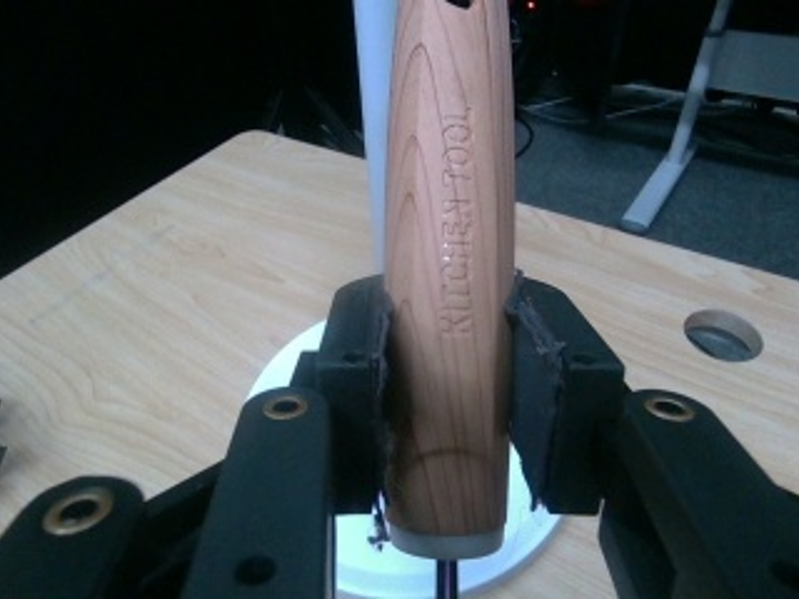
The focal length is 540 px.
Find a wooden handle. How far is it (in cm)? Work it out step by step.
Pixel: (448, 208)
Endpoints: (385, 279), (510, 279)
Apparent size = 510 - 385 = 125 px
Actual size ≈ 2.2 cm
Distance from the camera = focal length · actual size / apparent size = 540 · 2.2 / 125 = 9.5 cm
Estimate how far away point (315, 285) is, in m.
0.451
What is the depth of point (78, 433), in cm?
36.3
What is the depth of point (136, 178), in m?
1.432
